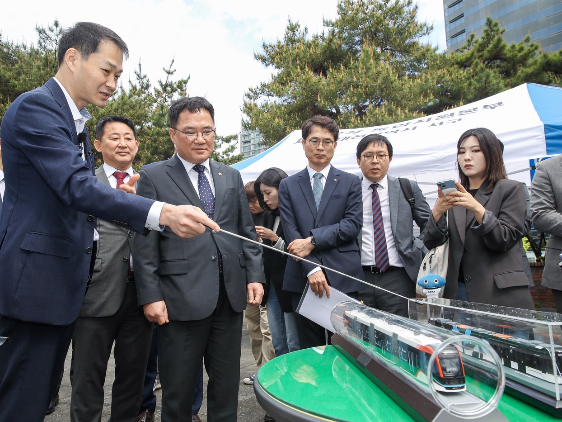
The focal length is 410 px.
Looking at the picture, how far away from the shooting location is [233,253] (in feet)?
7.42

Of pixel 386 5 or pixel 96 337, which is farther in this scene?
pixel 386 5

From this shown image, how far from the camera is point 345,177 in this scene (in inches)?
113

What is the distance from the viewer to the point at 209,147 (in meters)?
2.33

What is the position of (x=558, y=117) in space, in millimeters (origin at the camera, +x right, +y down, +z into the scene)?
(2495, -837, 3732)

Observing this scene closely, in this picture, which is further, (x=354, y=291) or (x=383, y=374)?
(x=354, y=291)

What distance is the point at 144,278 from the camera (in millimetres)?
2042

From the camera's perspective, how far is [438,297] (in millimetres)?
2026

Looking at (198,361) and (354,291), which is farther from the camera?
(354,291)

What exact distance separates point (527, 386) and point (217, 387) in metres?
1.52

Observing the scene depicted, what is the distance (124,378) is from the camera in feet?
8.19

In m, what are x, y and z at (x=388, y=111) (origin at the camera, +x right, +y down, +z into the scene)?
(3.29, -3.05, 12.53)

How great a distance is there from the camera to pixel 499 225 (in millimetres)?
2198

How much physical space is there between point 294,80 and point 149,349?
12.7 meters

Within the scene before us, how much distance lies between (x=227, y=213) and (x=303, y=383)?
1179mm

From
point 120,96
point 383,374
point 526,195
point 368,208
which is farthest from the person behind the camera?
point 120,96

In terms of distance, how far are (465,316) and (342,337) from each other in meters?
0.48

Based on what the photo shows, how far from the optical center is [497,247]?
7.32 ft

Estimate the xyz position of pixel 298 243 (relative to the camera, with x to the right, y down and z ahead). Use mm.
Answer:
(110, 208, 2604)

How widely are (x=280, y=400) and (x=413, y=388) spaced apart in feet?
1.26

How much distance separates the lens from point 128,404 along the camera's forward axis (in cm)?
248

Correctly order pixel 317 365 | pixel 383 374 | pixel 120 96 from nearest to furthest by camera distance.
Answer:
pixel 383 374, pixel 317 365, pixel 120 96

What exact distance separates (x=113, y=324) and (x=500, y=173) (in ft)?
8.29
